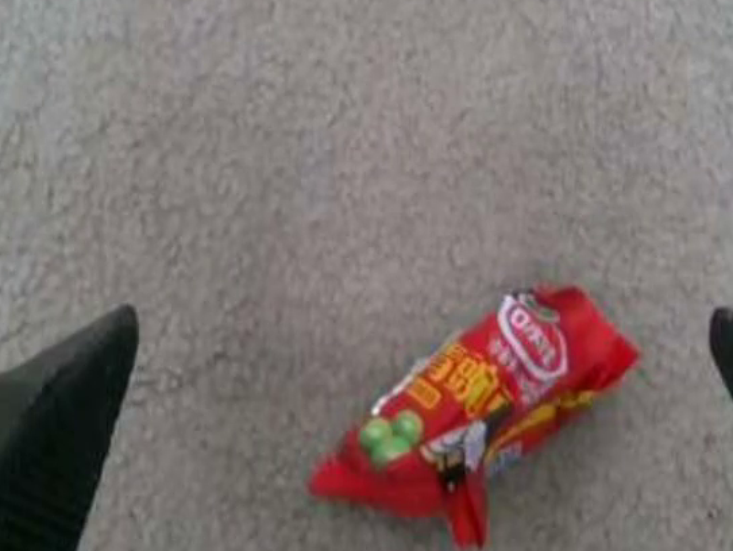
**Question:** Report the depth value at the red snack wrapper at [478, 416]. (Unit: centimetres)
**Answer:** 15.5

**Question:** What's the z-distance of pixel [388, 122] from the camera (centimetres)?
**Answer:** 19.2

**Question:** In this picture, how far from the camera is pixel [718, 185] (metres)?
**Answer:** 0.192

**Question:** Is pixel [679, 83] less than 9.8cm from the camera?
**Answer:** No

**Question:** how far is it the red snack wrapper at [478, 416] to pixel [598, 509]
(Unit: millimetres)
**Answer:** 40

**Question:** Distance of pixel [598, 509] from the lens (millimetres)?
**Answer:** 166

